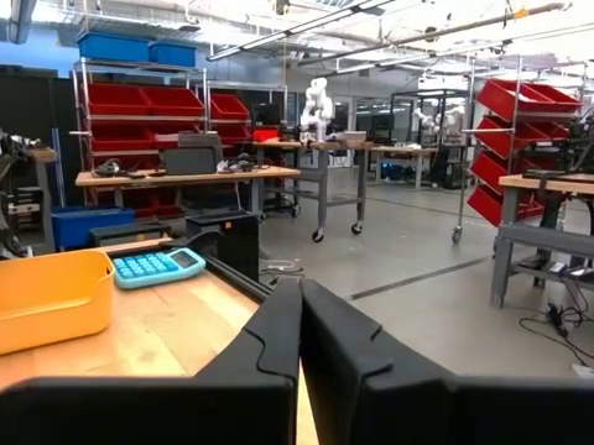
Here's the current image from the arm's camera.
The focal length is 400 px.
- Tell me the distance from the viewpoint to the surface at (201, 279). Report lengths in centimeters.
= 70
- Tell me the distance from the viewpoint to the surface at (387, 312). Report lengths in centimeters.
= 265
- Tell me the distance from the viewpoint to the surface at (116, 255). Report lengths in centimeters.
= 77
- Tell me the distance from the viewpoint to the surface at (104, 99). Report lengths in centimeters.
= 329
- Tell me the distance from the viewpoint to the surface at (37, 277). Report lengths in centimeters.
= 56
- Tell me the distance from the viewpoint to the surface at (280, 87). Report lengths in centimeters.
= 554
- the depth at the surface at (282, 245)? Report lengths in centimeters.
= 402
